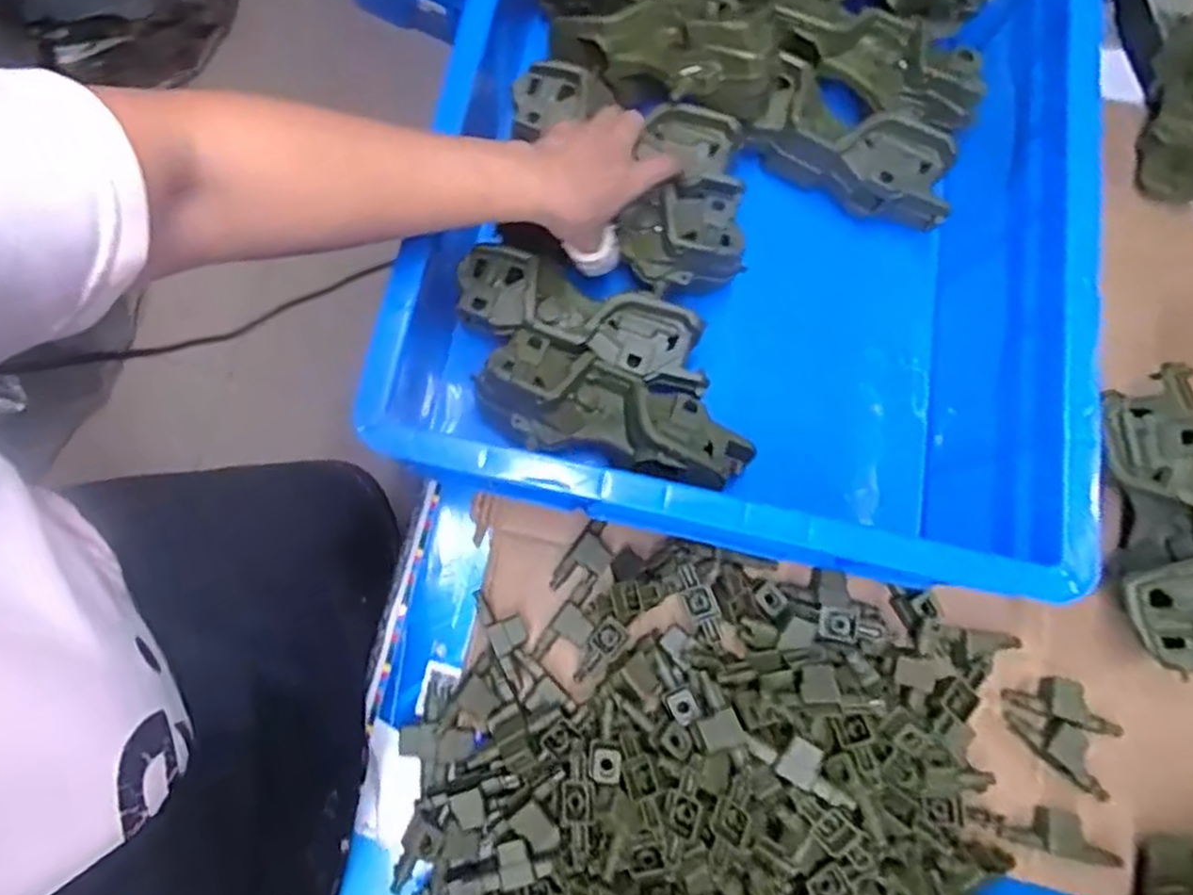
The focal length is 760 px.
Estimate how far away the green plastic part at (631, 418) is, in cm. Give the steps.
Endpoints: (478, 372), (750, 463)
Physical span: about 19.1 cm
Span in pixels = sqrt((750 - 478)^2 + (463 - 372)^2) = 287 px
Distance from the camera = focal length * physical span / span in pixels = 760 * 19.1 / 287 = 50.6 cm
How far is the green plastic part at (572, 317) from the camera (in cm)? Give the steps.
Endpoints: (458, 273), (696, 345)
Physical span: about 17.5 cm
Span in pixels = sqrt((696 - 458)^2 + (345 - 273)^2) = 249 px
Distance from the camera = focal length * physical span / span in pixels = 760 * 17.5 / 249 = 53.4 cm
